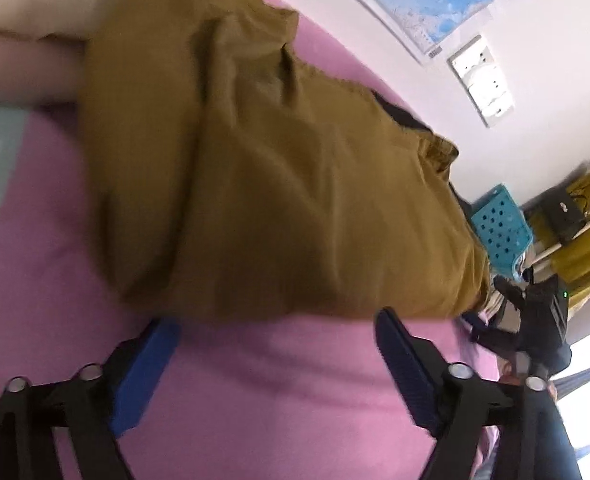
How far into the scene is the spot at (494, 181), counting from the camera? ~29.0 inches
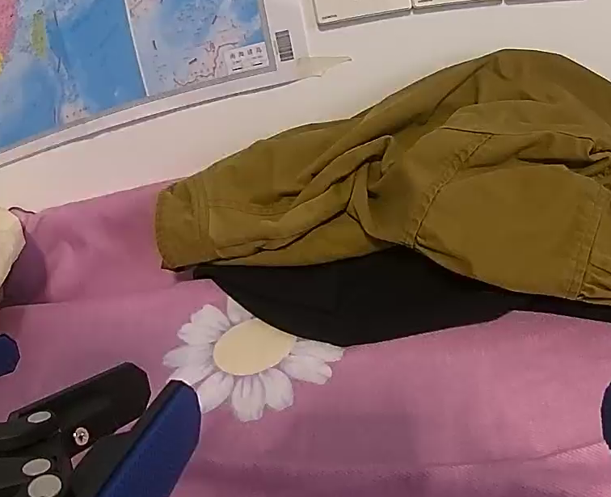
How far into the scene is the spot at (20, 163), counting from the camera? ~20.6 inches
